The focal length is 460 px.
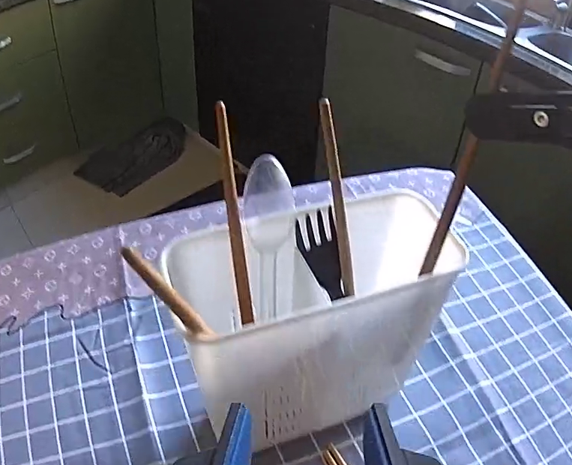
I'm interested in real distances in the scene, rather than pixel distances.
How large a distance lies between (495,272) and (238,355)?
32.8cm

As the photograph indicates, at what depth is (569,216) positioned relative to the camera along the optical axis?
75.4 cm

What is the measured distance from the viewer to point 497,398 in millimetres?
323

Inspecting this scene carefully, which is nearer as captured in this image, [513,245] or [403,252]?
[403,252]

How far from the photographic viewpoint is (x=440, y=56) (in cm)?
83.3

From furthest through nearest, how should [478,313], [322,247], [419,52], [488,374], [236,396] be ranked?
[419,52] > [478,313] > [488,374] > [322,247] > [236,396]

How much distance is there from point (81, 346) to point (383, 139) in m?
0.880

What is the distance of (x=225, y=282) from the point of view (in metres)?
0.238

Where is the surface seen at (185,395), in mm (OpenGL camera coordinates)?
(-76, -119, -322)

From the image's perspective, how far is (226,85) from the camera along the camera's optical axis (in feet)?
4.833

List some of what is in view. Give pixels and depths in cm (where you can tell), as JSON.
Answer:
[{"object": "white utensil holder", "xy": [325, 332], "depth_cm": 20.4}, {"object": "clear spoon", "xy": [269, 205]}, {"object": "checked tablecloth", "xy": [48, 430], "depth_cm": 29.3}, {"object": "black fork", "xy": [321, 250], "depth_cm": 25.4}]

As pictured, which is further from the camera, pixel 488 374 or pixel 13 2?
pixel 13 2

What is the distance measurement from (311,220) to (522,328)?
0.260 metres

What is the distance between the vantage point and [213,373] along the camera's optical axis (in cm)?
19.7

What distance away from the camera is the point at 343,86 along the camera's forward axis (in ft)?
3.546

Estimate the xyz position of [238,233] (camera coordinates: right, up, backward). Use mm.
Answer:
(-23, 0, -219)

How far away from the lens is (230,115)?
154.7 centimetres

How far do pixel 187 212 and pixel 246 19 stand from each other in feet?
3.169
